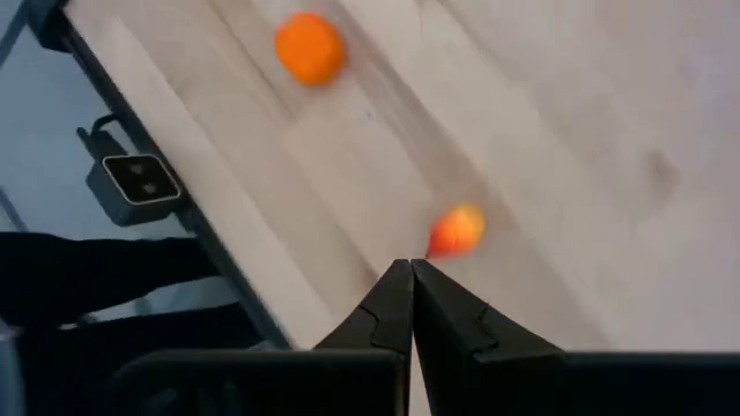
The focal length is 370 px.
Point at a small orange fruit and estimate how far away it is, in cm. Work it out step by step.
Position in the image: (309, 45)
Endpoints: (284, 22), (336, 74)
Apparent size = sqrt((336 - 284)^2 + (74 - 22)^2) = 74 px
Real size ≈ 4.1 cm
Distance = focal length * real size / apparent size = 370 * 4.1 / 74 = 20.5 cm
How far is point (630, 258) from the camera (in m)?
0.198
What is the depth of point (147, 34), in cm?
28.9
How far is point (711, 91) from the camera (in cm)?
17.7
